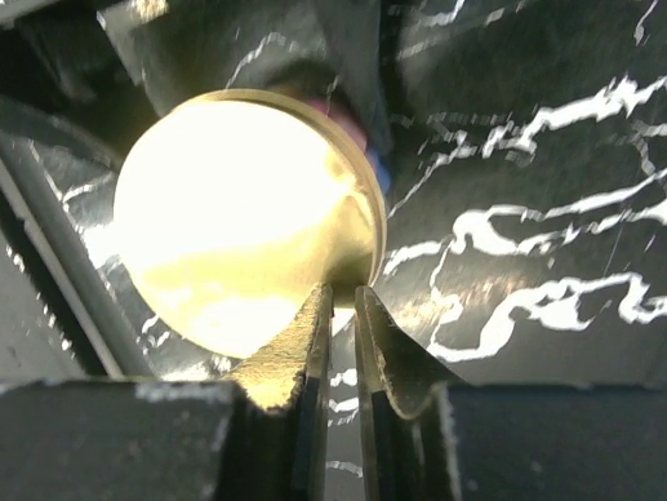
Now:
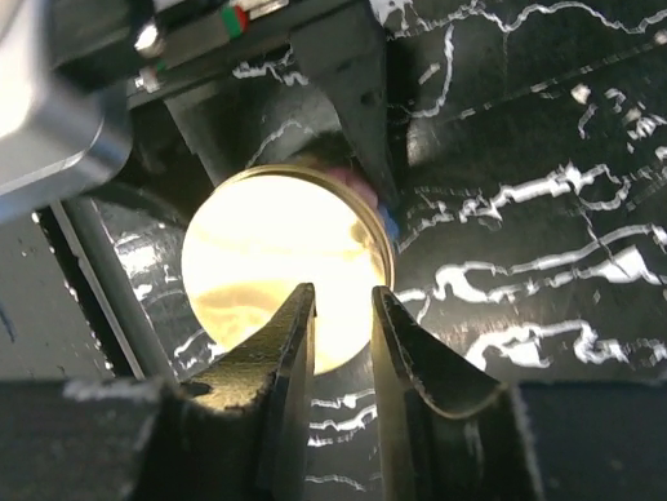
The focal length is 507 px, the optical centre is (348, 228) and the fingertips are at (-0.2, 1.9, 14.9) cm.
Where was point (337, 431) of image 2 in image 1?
[336, 413]
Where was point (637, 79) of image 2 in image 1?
out of view
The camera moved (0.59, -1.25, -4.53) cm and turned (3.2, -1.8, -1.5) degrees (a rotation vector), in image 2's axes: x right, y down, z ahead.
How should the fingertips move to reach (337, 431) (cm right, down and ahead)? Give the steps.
Match in image 1: (336, 413)
Lens distortion: small, but the point shifts too little to triangulate reliably
Estimated depth ≈ 28.9 cm
Right of the camera = (x − centre x) × depth ÷ focal length = (337 − 348) × 28.9 ÷ 507 = -0.6 cm
Down from the camera = (y − centre y) × depth ÷ focal length = (431 − 228) × 28.9 ÷ 507 = 11.6 cm
Offset = (right, down, depth) − fingertips = (-0.6, 11.6, 28.9) − (-0.2, 1.9, 14.9) = (-0.4, 9.7, 14.0) cm
Is that point where the fingertips would close? no
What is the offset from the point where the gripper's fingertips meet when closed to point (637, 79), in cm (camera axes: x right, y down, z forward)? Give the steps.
Match in image 1: out of view, so can't triangulate
Estimated depth ≈ 20.7 cm
Right of the camera ≈ 12.0 cm
Down from the camera ≈ -6.2 cm
Offset = (right, down, depth) − fingertips = (12.0, -6.2, 20.7) − (-0.2, 1.9, 14.9) = (12.2, -8.1, 5.8) cm
Is that point where the fingertips would close? no
